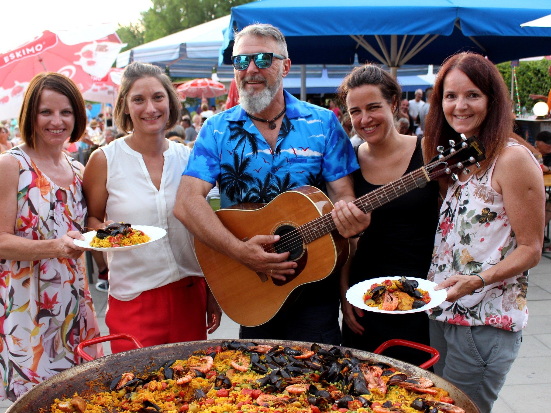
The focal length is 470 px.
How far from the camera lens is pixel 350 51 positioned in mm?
7273

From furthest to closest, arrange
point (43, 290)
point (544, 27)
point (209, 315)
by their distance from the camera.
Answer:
point (544, 27) → point (209, 315) → point (43, 290)

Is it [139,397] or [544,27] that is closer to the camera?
[139,397]

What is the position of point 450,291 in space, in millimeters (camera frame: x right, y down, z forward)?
(717, 349, 1906)

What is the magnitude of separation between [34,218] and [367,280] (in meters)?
1.77

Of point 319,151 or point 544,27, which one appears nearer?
point 319,151

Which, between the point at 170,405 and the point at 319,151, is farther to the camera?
the point at 319,151

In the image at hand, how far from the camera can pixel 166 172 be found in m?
2.75

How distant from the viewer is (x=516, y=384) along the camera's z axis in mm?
3650

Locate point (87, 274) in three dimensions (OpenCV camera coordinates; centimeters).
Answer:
(-257, 94, 636)

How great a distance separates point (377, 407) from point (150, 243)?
1537 millimetres

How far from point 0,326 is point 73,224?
65 centimetres

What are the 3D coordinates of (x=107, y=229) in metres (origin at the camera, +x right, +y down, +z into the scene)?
(-0.83, 0.11, 2.31)

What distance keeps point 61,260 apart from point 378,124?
1.91 metres

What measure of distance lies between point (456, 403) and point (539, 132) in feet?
22.7

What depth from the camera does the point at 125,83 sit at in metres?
2.72

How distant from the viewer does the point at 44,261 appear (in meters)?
2.53

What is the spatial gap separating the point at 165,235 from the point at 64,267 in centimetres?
59

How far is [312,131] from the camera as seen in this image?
106 inches

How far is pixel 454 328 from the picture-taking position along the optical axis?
7.09ft

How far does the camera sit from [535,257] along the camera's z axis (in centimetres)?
197

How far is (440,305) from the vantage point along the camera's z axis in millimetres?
2203

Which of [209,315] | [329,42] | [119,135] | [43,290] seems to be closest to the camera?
[43,290]
